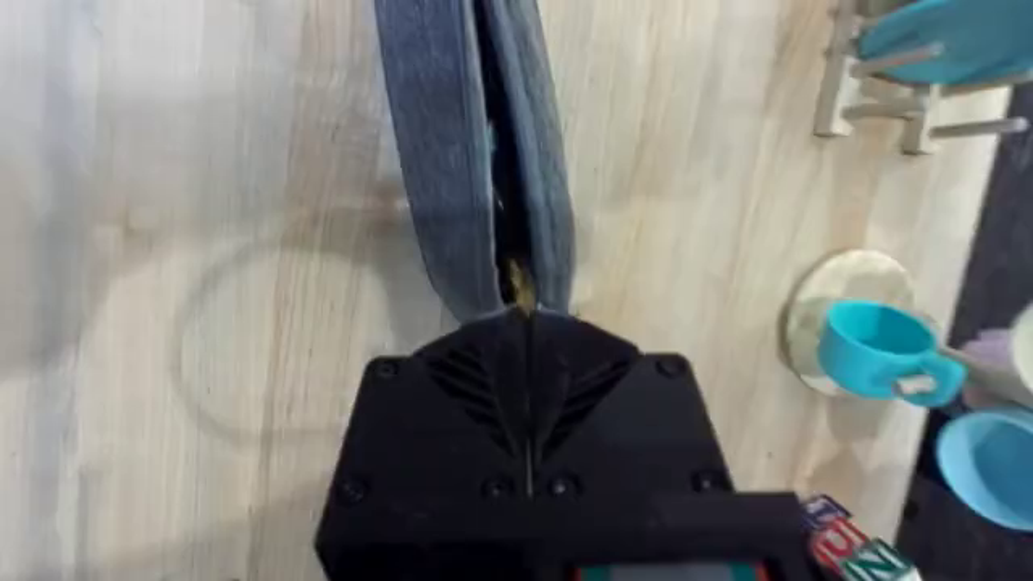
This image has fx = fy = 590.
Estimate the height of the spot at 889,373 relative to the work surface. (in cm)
8.8 centimeters.
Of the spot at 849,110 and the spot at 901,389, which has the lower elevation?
The spot at 849,110.
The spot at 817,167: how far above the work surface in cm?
0.0 centimeters.
